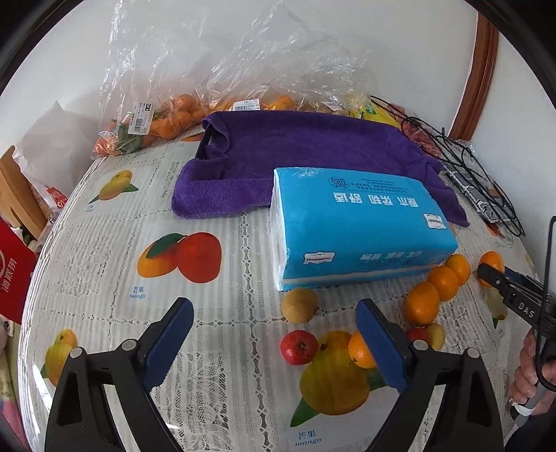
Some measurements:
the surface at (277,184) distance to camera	154 mm.
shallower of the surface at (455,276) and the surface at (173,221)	The surface at (455,276).
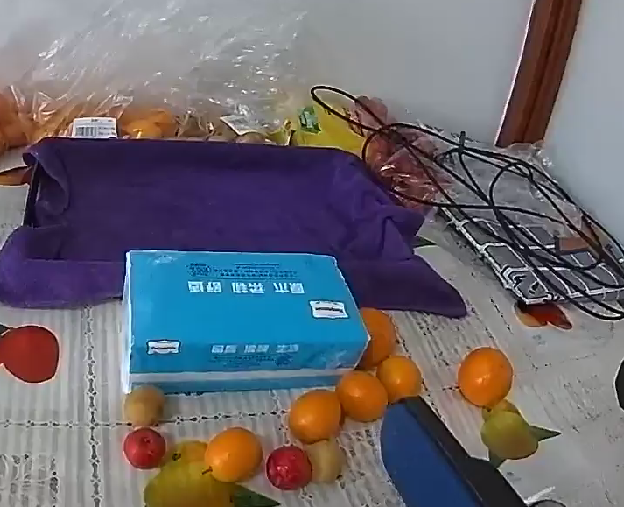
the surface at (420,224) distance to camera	534 mm.
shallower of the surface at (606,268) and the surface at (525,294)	The surface at (525,294).
